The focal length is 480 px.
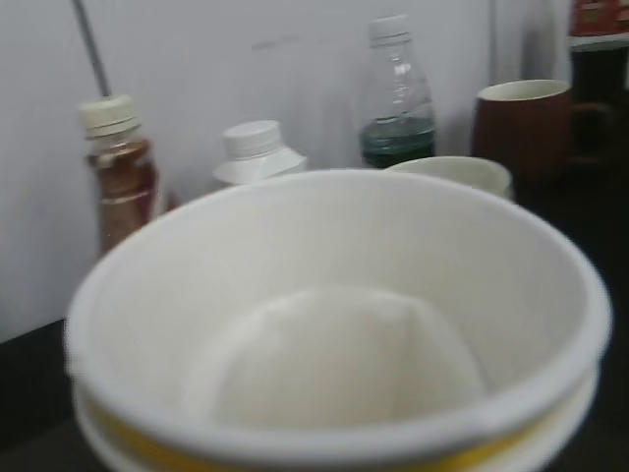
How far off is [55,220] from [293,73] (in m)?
0.26

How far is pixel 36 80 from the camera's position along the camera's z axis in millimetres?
352

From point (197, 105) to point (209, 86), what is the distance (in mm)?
22

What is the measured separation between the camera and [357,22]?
534mm

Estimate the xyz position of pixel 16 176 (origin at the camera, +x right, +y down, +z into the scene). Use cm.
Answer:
(-21.9, -3.2, 35.8)

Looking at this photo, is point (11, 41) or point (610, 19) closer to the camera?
point (11, 41)

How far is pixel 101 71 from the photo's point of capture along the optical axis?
1.245 ft

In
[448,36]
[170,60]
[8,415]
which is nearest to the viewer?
[8,415]

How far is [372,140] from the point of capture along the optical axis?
0.48 metres

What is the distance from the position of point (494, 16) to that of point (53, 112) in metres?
0.55

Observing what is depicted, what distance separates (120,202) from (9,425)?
0.483 ft

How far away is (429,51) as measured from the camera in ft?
1.94

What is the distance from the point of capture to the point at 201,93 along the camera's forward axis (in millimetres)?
436

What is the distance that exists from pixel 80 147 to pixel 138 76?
7.4cm

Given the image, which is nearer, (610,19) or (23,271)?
(23,271)

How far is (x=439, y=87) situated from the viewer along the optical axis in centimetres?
61.7

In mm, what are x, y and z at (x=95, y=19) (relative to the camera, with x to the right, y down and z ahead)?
(-166, -152, 370)

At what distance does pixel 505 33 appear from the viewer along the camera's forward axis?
67.6cm

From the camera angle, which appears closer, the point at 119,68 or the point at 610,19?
the point at 119,68

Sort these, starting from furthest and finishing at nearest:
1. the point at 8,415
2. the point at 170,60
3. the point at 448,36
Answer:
the point at 448,36 → the point at 170,60 → the point at 8,415

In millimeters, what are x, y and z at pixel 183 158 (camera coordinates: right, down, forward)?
(-119, -55, 440)

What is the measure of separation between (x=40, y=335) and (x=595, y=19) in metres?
0.64

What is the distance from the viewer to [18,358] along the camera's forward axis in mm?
342
